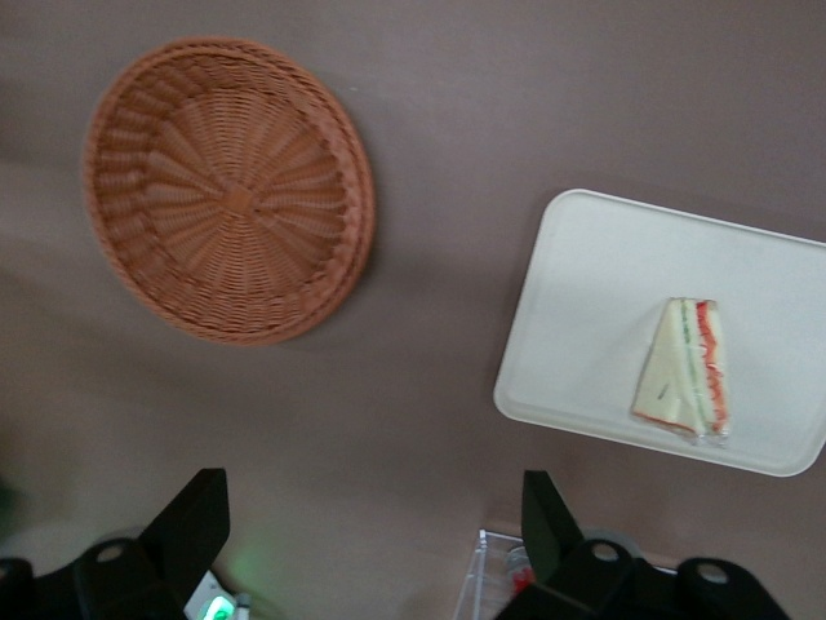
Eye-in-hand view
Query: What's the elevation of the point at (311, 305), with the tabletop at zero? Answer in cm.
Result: approx. 4.2 centimetres
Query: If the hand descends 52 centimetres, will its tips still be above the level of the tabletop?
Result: no
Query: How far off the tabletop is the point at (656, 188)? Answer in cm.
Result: approx. 0.0 centimetres
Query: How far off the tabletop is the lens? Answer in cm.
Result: approx. 53.9 centimetres
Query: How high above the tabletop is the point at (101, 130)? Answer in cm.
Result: approx. 5.6 centimetres
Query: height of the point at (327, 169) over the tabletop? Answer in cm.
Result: approx. 1.8 centimetres
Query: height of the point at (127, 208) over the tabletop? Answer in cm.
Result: approx. 3.1 centimetres
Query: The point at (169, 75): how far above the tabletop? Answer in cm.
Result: approx. 4.6 centimetres
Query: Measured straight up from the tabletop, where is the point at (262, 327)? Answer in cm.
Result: approx. 4.3 centimetres
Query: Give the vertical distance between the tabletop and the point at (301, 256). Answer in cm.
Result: approx. 1.6 centimetres
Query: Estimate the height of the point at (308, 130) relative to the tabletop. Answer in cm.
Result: approx. 1.8 centimetres
